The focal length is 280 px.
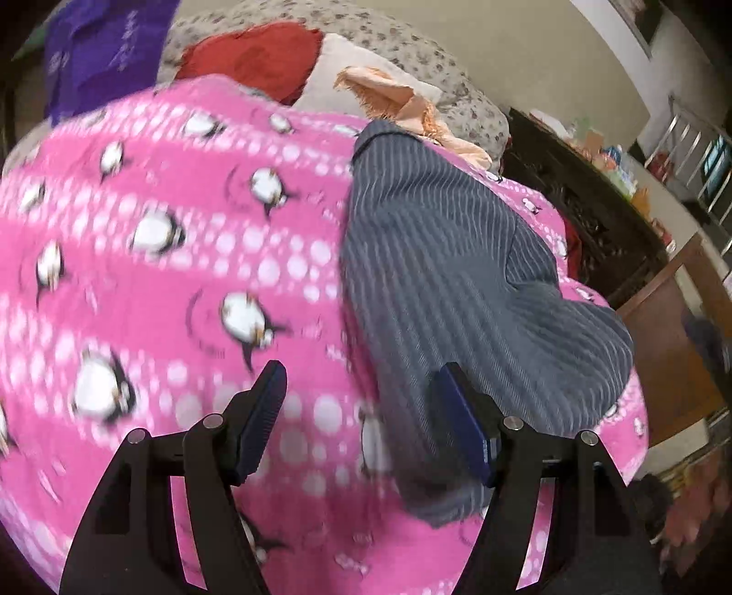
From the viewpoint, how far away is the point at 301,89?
0.616 metres

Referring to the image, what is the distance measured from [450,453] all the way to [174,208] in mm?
268

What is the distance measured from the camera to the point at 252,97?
12.15 inches

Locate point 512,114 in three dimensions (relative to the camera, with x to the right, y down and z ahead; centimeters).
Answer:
(73.6, -90.7, 102.2)

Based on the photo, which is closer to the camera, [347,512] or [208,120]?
[347,512]

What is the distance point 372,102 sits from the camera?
60.9 centimetres

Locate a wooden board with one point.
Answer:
[677,348]

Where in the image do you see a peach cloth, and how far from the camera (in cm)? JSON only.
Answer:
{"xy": [403, 101], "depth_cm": 57.3}

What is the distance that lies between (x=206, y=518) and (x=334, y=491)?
10.6cm

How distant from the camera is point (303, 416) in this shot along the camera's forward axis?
0.149 meters

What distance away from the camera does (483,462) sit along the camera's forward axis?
6.8 cm

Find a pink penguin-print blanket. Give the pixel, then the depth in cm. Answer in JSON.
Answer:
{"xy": [174, 275], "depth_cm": 17.5}

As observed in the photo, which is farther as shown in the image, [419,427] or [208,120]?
[208,120]

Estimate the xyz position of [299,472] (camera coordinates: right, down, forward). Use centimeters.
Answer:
(-3.4, 9.2, 12.8)

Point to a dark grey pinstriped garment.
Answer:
(462, 293)

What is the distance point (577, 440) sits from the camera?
61mm

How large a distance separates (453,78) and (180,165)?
3.141ft

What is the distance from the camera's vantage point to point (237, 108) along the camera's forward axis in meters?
0.268

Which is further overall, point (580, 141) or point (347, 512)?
point (580, 141)

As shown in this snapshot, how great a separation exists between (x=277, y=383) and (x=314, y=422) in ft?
0.185

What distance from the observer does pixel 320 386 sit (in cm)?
16.7
